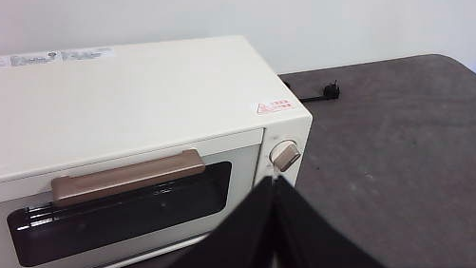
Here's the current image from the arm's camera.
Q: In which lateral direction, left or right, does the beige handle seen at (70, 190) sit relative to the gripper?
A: The beige handle seen at (70, 190)? left.
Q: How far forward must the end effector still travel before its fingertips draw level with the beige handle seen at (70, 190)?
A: About 22.0 centimeters.
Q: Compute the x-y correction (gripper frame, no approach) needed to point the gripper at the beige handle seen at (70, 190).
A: Shift 17.6 centimeters to the left and 13.1 centimeters down.
